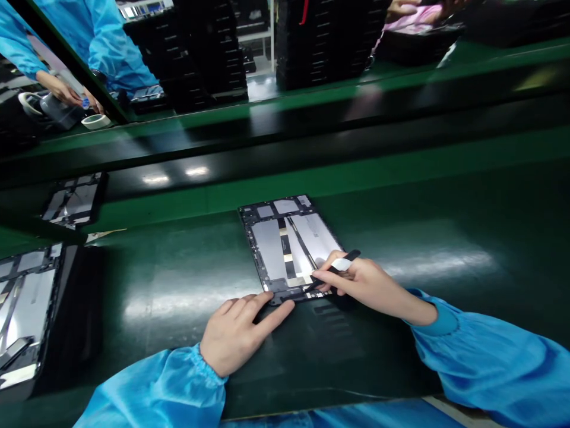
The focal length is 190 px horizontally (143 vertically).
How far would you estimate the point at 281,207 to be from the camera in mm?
395

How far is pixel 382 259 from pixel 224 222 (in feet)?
1.008

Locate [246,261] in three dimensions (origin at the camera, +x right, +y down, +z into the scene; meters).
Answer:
(-0.073, 0.118, 0.347)

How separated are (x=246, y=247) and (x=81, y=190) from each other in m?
0.540

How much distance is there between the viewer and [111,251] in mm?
332

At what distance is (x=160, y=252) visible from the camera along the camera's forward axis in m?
0.340

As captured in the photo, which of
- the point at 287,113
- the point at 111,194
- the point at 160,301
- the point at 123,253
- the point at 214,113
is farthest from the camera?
the point at 287,113

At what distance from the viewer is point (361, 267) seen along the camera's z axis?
263 mm

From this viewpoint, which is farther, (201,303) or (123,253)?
(123,253)

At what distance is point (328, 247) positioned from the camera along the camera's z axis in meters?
0.347

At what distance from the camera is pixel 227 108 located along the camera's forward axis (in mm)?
767

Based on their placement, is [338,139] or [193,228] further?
[338,139]

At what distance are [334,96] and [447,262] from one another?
950 millimetres

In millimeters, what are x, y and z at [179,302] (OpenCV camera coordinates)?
(-178, 201, 289)

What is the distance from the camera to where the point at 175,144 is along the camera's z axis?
764 mm

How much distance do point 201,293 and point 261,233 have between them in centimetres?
17.6

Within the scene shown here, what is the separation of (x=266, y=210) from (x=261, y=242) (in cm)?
9.2

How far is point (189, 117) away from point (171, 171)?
0.477 m

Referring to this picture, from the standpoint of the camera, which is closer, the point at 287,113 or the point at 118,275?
the point at 118,275

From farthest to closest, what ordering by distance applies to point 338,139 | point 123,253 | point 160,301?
point 338,139, point 123,253, point 160,301

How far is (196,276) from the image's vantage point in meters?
0.319

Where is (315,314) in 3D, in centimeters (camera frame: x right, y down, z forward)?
(4.2, 19.7, 29.3)

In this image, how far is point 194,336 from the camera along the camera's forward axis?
0.874 ft
